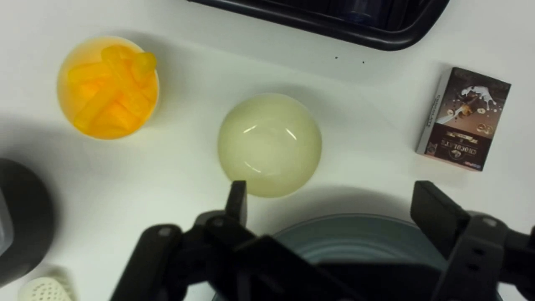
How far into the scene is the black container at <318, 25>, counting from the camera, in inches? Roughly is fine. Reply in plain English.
The black container at <318, 25> is at a depth of 9in.
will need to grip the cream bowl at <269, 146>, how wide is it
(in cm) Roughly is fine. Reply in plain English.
The width across the cream bowl at <269, 146> works out to 9cm.
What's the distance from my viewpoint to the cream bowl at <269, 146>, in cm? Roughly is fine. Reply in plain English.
The z-distance from the camera to the cream bowl at <269, 146> is 28cm.
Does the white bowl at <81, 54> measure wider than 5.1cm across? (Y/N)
Y.
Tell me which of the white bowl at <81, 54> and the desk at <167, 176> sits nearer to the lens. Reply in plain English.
Between the white bowl at <81, 54> and the desk at <167, 176>, the one that comes first in depth is the white bowl.
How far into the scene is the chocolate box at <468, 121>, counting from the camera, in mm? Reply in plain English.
The chocolate box at <468, 121> lies at roughly 251mm from the camera.
